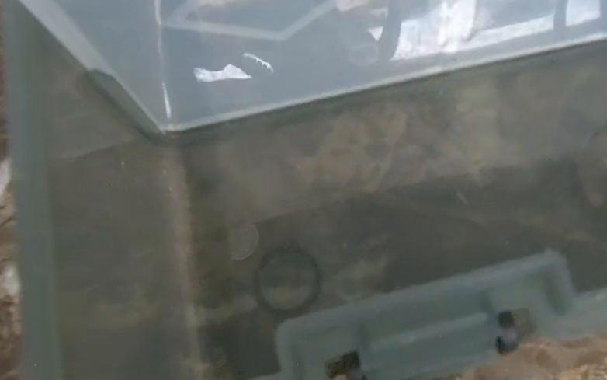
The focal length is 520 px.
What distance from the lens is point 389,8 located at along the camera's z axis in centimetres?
10.6

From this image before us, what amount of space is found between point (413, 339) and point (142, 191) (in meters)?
0.07

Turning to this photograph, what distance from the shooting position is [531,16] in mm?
111

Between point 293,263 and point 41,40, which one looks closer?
point 41,40

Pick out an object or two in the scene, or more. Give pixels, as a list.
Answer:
- organiser box (116, 271)

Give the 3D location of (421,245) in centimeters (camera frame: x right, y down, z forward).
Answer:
(2.7, 1.2, 11.5)

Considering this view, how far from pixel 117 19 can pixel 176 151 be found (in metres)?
0.04

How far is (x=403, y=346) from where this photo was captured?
0.218 feet

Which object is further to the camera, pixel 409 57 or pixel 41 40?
pixel 409 57

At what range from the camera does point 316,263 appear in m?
0.12

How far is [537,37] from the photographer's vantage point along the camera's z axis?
4.61 inches

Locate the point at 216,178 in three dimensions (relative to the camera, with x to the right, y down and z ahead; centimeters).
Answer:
(-1.9, -0.2, 13.0)

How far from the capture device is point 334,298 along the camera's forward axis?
11.5 centimetres

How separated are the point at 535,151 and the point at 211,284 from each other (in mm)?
80

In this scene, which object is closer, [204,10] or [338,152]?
[204,10]

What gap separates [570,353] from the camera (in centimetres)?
10.3

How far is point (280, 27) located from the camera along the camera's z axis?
107 millimetres
